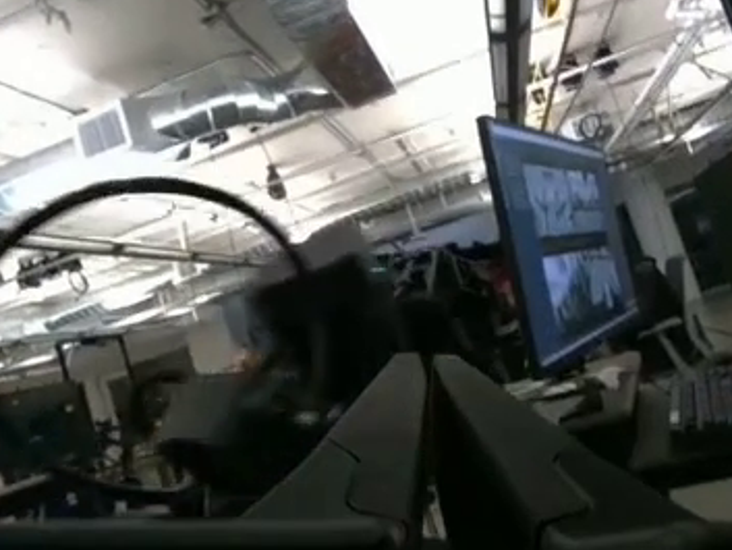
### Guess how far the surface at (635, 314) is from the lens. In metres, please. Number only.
1.49

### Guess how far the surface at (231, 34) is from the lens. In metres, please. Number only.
3.66

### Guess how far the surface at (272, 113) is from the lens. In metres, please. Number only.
3.99

